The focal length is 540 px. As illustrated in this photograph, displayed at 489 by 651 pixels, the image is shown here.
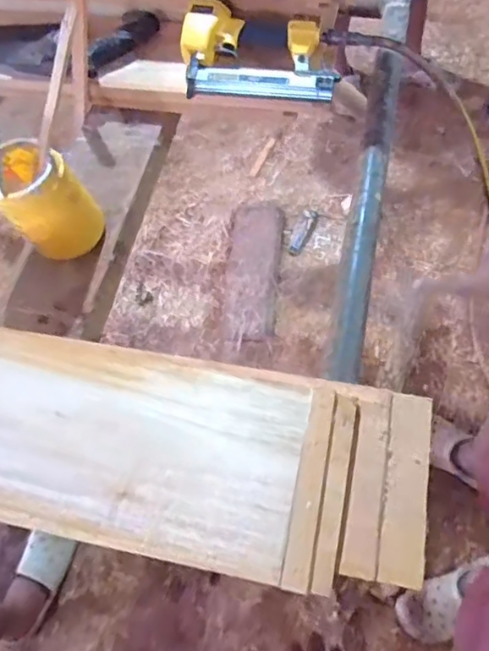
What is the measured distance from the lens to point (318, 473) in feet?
1.513

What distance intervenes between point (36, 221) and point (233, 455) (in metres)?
0.362

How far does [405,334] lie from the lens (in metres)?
1.461

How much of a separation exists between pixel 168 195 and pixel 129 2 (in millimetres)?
888

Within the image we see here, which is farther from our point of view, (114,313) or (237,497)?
(114,313)

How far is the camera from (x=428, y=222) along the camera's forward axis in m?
1.586

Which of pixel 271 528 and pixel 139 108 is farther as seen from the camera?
pixel 139 108

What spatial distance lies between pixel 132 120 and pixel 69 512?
0.583 metres

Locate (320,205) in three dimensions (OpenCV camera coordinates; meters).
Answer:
(0.230, -0.366, 1.584)

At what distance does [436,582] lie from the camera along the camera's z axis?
124.3 centimetres

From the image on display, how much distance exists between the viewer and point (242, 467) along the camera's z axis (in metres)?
0.476

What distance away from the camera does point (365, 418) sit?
0.489m

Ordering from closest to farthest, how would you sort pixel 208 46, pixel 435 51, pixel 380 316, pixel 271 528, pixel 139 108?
pixel 271 528 < pixel 208 46 < pixel 139 108 < pixel 380 316 < pixel 435 51

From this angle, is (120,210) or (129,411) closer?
(129,411)

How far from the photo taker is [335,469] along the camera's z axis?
46.7 cm

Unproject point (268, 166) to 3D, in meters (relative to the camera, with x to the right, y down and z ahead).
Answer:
(0.078, -0.522, 1.697)

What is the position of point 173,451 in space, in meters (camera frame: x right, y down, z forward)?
(-0.058, 0.102, 0.489)

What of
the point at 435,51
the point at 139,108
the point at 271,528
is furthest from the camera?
the point at 435,51

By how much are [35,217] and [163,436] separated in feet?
1.012

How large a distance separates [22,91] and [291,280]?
86.9cm

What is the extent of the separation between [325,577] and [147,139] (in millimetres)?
626

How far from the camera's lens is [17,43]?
0.825m

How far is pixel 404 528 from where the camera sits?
1.539 feet
